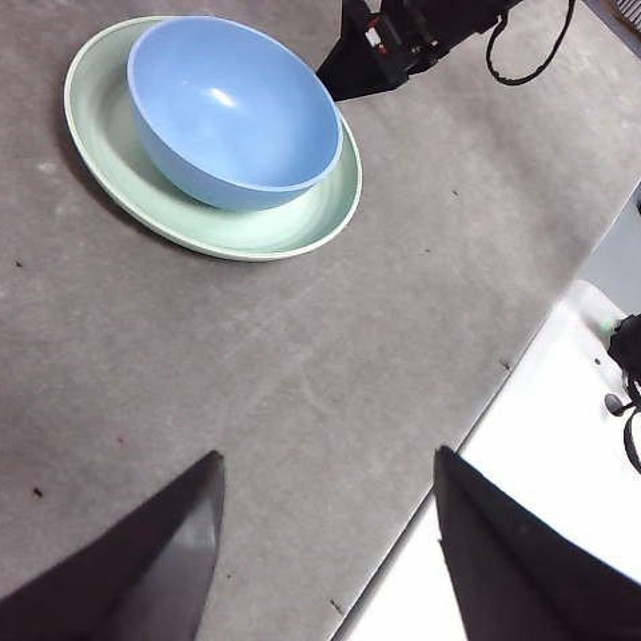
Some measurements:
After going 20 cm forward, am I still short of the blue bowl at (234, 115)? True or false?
True.
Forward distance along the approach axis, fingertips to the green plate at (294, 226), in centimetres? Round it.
31 cm.
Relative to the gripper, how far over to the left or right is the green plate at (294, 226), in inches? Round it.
Left: 1 in.
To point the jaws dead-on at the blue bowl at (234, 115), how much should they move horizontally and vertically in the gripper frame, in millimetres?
Left: 72 mm / up: 57 mm.
